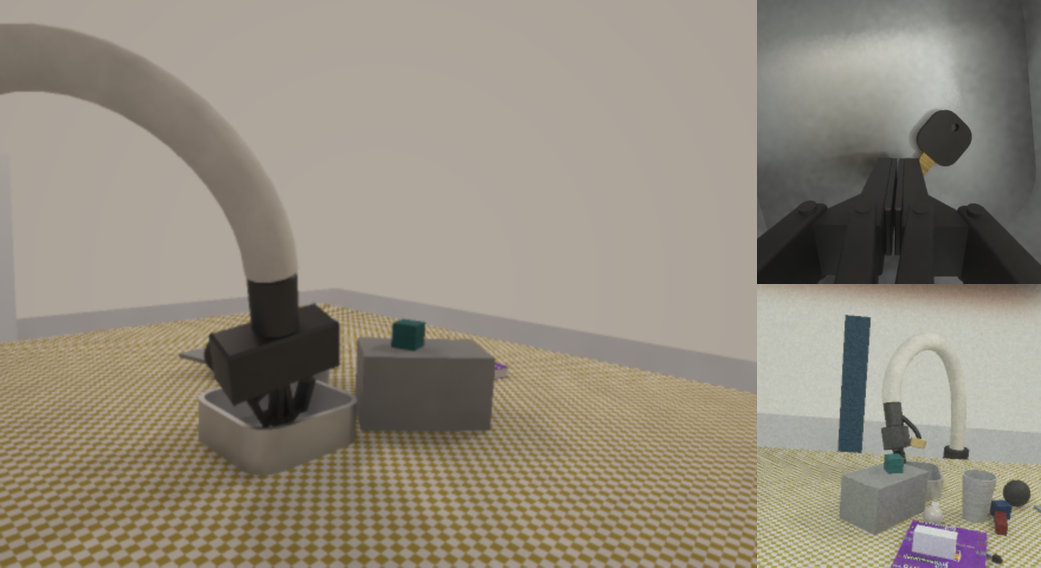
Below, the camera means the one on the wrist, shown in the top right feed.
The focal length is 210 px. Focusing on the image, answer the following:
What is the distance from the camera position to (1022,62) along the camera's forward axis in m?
0.109

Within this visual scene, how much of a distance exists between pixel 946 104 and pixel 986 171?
0.043 meters

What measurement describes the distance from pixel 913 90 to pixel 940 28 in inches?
1.25

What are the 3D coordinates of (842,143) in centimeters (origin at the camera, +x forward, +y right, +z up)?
(9.8, -2.6, -0.1)

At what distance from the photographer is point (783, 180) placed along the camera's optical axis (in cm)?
9.6

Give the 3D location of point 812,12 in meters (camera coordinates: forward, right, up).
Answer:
(0.090, -0.036, 0.053)

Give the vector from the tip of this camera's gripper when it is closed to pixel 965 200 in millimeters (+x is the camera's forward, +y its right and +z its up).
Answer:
(16, 37, -16)

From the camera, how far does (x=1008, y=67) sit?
107mm

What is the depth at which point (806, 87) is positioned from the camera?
93 millimetres

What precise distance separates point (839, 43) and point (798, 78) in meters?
0.023

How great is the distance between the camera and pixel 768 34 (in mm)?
88

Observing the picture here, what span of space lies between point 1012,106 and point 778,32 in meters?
0.115

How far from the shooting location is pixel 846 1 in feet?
0.300

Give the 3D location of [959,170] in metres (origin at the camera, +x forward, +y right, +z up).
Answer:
(0.110, 0.032, -0.015)

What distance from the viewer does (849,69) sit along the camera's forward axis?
3.73 inches

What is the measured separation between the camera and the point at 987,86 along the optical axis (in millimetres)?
107

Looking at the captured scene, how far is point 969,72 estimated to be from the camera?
0.104 m

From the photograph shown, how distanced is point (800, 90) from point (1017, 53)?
10.8 centimetres
